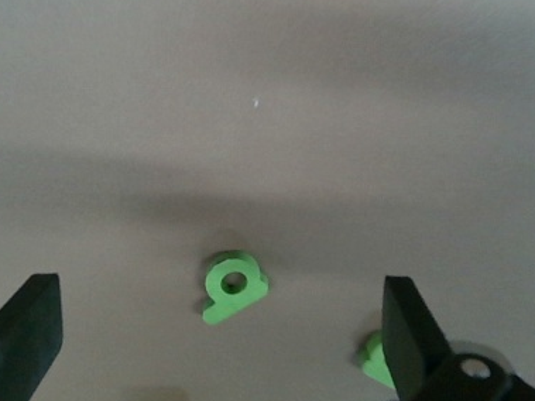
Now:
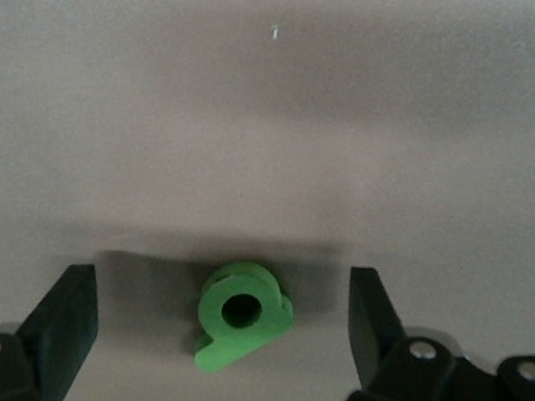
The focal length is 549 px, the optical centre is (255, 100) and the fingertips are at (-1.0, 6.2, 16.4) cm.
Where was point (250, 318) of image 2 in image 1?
[239, 287]
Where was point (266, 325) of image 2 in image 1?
[250, 292]
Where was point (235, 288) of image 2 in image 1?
[229, 268]
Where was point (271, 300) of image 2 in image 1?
[254, 275]
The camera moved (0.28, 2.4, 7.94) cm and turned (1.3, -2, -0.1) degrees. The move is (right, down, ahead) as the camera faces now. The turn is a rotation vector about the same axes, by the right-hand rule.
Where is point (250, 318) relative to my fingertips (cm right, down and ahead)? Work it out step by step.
Same point in image 1: (239, 287)
Lens distortion: small
With the camera's turn undone = (239, 287) rotated by (-1.3, 2, 0.1) degrees = (258, 301)
Parallax in y = 301 - 318 = -17 px
Pixels from centre = 301 - 100 = 201 px
Depth = (focal length * move down - pixels from centre * move ahead) / parallax = (549 * 2.4 - 201 * 7.94) / (-17) = (1317.6 - 1595.94) / (-17) = -278.34 / (-17) = 16.4 cm
Right of the camera = (x - centre x) * depth / focal length = (250 - 255) * 16.4 / 549 = -0.1 cm
Down from the camera = (y - centre y) * depth / focal length = (318 - 100) * 16.4 / 549 = 6.5 cm
Offset = (right, down, depth) - fingertips = (-0.1, 6.5, 16.4) - (-1.0, 6.2, 16.4) = (0.9, 0.3, 0.0) cm
Would the fingertips close on that exact spot? yes
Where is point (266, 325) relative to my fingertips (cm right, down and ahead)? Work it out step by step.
Same point in image 1: (250, 292)
Lens distortion: small
With the camera's turn undone = (250, 292) rotated by (-1.3, 2, 0.1) degrees = (269, 306)
Parallax in y = 306 - 325 = -19 px
Pixels from centre = 306 - 100 = 206 px
Depth = (focal length * move down - pixels from centre * move ahead) / parallax = (549 * 2.4 - 206 * 7.94) / (-19) = (1317.6 - 1635.64) / (-19) = -318.04 / (-19) = 16.7 cm
Right of the camera = (x - centre x) * depth / focal length = (266 - 255) * 16.7 / 549 = 0.3 cm
Down from the camera = (y - centre y) * depth / focal length = (325 - 100) * 16.7 / 549 = 6.8 cm
Offset = (right, down, depth) - fingertips = (0.3, 6.8, 16.7) - (-1.0, 6.2, 16.4) = (1.3, 0.6, 0.3) cm
Would the fingertips close on that exact spot? yes
